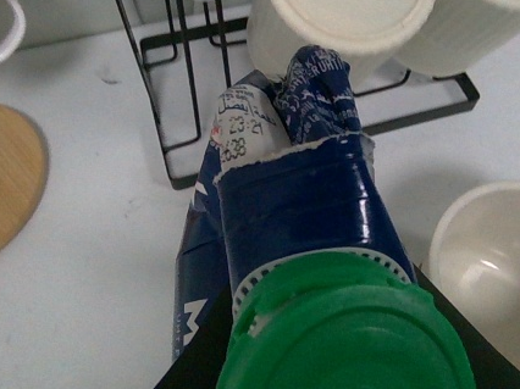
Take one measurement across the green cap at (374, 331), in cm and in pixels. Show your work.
Real span ≈ 2.7 cm
Edges: (232, 331), (454, 331)
Span in the image = 454 - 232 = 222 px
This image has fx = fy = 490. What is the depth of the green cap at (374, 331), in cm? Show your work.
Distance = focal length * real span / span in the image = 490 * 2.7 / 222 = 6.0 cm
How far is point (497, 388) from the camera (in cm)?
6.0
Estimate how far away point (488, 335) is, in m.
0.261
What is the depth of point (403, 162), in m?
0.330
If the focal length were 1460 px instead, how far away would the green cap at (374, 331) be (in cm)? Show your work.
Distance = focal length * real span / span in the image = 1460 * 2.7 / 222 = 17.8 cm
